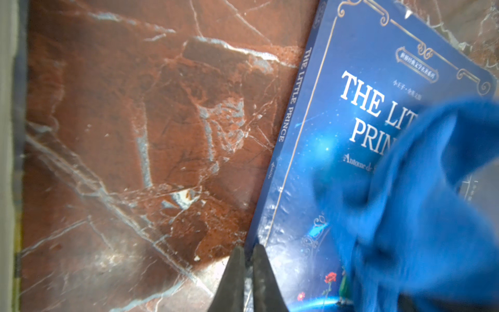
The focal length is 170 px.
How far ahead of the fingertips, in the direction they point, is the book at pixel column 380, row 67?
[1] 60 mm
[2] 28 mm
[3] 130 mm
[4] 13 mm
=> 1
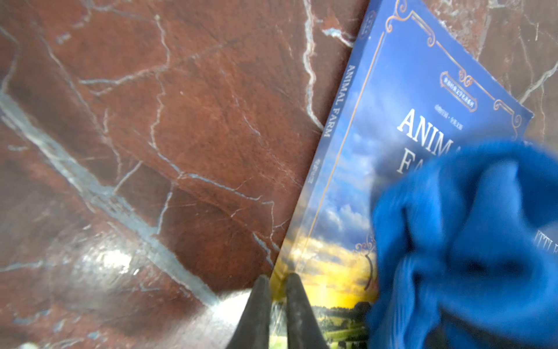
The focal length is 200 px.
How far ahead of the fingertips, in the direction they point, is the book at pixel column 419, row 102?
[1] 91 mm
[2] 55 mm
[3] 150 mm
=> 2
